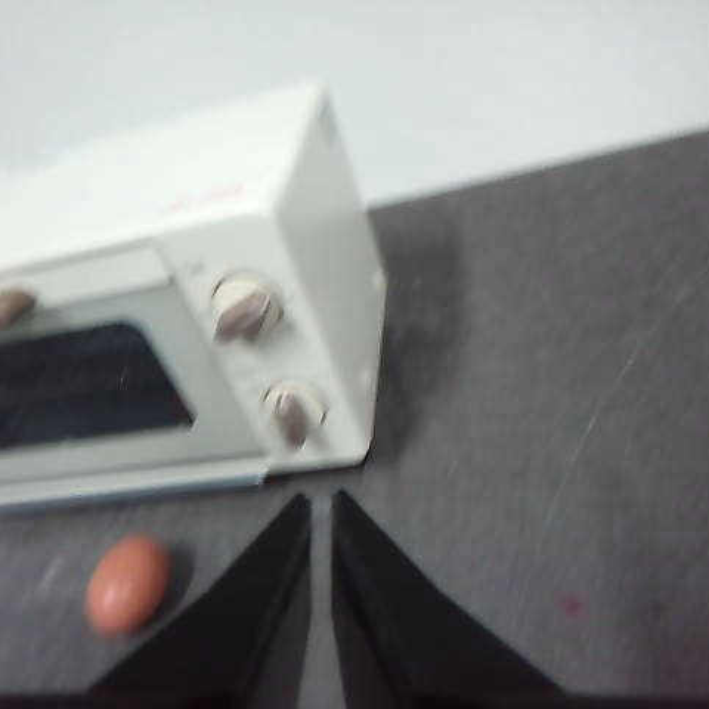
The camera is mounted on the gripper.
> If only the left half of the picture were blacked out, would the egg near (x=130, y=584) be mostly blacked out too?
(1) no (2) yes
2
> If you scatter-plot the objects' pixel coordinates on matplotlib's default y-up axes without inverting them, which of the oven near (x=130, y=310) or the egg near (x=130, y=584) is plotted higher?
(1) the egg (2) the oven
1
